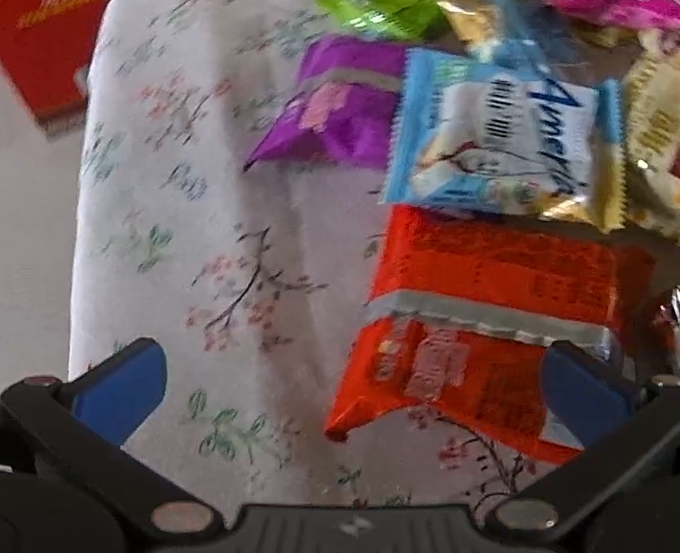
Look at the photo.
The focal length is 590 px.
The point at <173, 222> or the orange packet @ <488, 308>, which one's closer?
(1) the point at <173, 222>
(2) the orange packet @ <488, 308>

(2)

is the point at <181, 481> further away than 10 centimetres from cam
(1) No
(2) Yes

(2)

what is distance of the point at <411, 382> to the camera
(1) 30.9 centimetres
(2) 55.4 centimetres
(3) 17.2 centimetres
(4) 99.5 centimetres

(3)

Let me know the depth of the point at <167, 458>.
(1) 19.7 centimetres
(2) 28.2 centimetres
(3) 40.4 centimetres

(1)

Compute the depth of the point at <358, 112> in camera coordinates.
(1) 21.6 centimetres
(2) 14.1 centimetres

(1)

